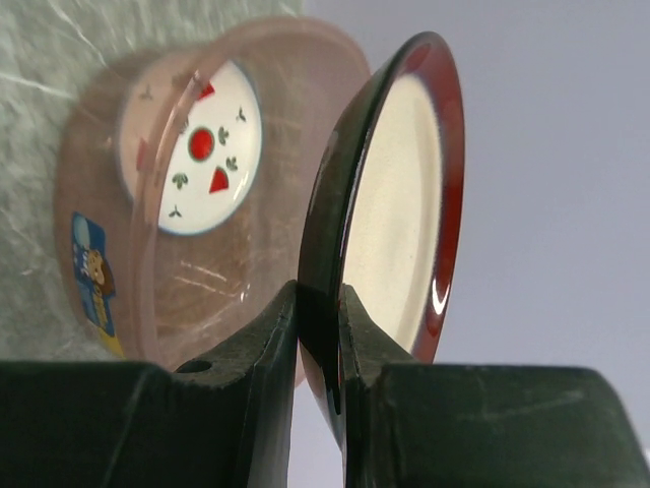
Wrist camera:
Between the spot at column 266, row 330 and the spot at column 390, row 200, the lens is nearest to the spot at column 266, row 330.
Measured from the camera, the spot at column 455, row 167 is 261 millimetres away.
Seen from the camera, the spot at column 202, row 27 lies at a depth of 431 millimetres.
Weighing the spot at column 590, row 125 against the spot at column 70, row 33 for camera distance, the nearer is the spot at column 70, row 33.
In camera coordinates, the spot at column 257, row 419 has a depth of 61 millimetres.
